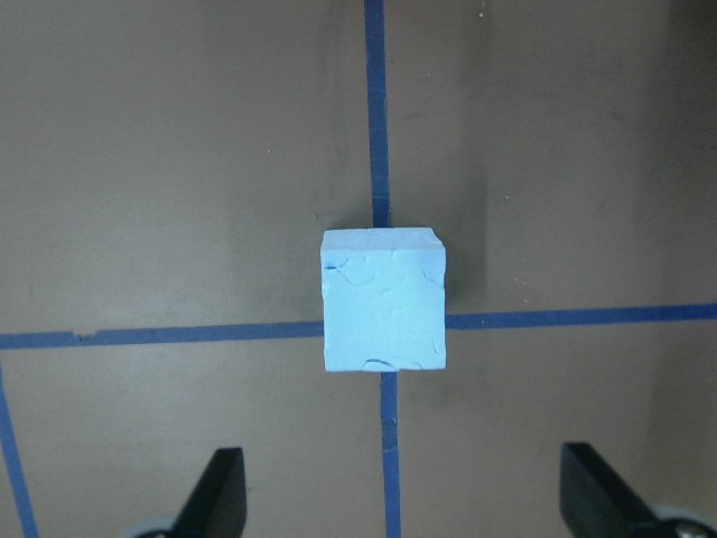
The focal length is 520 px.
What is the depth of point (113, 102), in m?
0.280
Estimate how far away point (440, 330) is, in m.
0.248
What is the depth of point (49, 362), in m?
0.317
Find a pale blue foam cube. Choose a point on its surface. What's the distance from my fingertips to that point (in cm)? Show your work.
Where the fingertips would meet: pixel (399, 456), depth ≈ 16.0 cm
Pale blue foam cube: pixel (382, 274), depth ≈ 24.2 cm
Ahead = object depth - fingertip depth = 24.2 - 16.0 = 8.2 cm
Right of the fingertips ≈ -0.2 cm
Down from the fingertips ≈ -5.5 cm
Total distance = √(ahead² + right² + down²) = √(8.2² + (-0.2)² + (-5.5)²) = 9.9 cm
